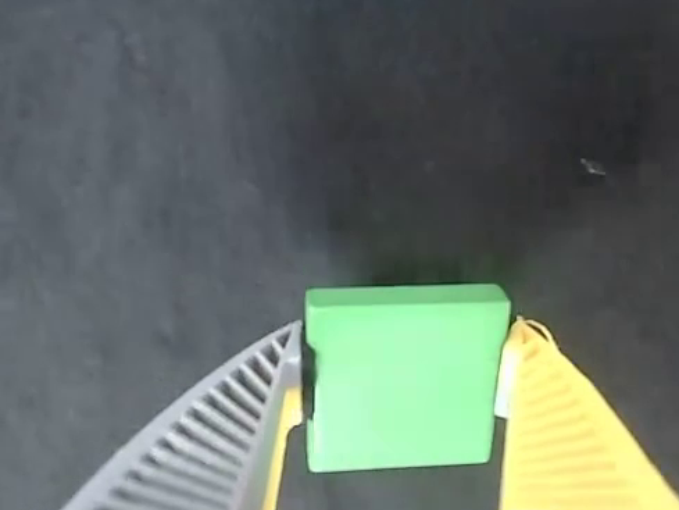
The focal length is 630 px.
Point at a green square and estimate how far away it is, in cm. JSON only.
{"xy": [407, 356], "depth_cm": 11.8}
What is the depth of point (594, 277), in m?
0.144
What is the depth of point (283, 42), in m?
0.113
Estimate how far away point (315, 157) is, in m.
0.124
